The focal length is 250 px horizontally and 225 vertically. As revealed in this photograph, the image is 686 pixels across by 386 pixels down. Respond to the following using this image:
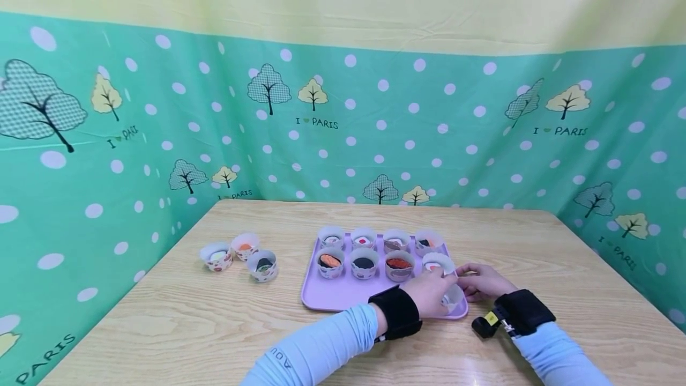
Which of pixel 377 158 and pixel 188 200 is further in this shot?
pixel 188 200

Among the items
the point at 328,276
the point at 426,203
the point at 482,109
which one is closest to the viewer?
the point at 328,276

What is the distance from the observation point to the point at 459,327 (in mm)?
426

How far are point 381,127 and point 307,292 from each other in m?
0.458

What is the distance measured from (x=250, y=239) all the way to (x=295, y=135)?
0.315 m

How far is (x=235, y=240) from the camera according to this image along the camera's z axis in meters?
0.571

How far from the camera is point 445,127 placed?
632mm

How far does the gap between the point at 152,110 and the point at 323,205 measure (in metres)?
0.492

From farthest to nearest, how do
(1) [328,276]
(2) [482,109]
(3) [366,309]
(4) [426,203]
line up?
(4) [426,203], (2) [482,109], (1) [328,276], (3) [366,309]

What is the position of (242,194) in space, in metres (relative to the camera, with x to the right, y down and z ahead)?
(-0.344, 0.007, 0.826)

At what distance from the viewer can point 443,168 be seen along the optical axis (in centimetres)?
68.0

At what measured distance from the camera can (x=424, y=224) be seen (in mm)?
651

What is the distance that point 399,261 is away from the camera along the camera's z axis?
0.508 metres

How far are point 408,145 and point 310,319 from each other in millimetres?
499

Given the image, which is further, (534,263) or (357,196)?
(357,196)

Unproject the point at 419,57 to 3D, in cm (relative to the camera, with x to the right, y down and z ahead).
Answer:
(16.2, -33.7, 55.9)

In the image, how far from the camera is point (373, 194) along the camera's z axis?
2.438 ft

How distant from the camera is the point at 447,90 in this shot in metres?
0.589

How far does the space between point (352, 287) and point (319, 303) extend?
0.076 meters

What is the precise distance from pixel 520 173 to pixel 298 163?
612 millimetres

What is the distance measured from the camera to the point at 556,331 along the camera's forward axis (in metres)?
0.337

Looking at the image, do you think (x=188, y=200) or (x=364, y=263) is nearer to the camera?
(x=364, y=263)

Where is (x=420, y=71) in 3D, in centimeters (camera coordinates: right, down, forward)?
(16.8, -31.0, 57.3)
